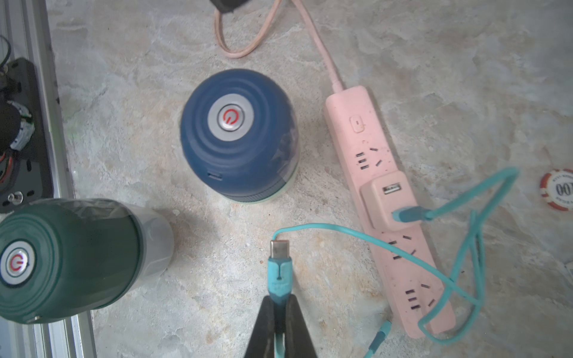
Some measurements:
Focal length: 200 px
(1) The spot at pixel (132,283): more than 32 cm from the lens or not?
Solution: no
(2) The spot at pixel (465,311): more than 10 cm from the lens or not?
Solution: yes
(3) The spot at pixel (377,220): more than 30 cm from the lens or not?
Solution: no
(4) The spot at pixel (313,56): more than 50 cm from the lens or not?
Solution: no
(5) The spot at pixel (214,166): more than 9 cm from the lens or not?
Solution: yes
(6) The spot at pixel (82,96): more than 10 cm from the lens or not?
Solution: yes
